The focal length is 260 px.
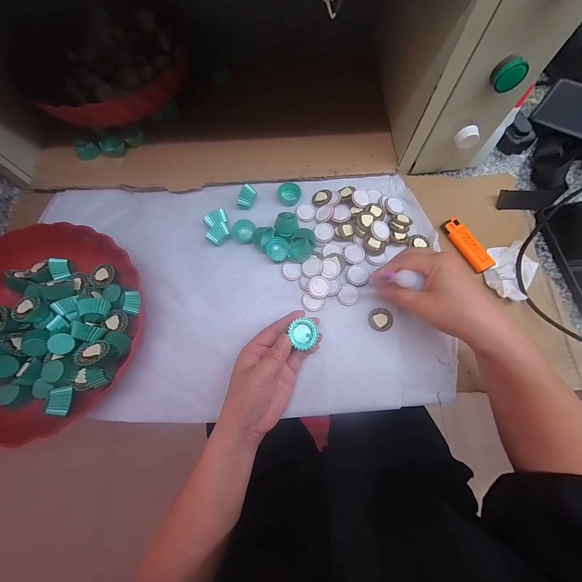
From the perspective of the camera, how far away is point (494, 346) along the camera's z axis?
221mm

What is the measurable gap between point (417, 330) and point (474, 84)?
0.899 feet

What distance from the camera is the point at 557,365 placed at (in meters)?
0.315

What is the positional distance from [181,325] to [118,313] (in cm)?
8.0

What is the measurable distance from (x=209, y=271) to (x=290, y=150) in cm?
23.6

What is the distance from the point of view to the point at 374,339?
31.7 centimetres

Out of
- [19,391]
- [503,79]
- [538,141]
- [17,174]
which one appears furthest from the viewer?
[538,141]

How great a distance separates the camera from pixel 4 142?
356mm

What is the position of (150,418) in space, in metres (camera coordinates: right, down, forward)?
(-0.164, 0.148, 0.303)

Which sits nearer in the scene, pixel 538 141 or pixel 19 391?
pixel 19 391

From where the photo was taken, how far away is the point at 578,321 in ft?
1.087

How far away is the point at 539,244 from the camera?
0.365 metres

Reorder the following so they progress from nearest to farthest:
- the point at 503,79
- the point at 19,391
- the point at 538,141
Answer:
the point at 503,79 < the point at 19,391 < the point at 538,141

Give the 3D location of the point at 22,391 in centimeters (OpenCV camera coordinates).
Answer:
(-31.7, 11.9, 30.6)

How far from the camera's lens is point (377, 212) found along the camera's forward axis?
35.3 centimetres

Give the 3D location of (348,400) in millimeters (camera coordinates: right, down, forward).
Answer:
(68, 128, 303)

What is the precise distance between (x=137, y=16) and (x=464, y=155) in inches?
21.55

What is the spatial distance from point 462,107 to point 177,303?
0.417 m

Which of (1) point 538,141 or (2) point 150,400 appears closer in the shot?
(2) point 150,400

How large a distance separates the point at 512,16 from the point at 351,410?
15.94 inches

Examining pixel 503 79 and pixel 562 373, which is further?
pixel 562 373

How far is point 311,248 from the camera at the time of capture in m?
0.339

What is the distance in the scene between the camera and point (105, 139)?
1.280ft
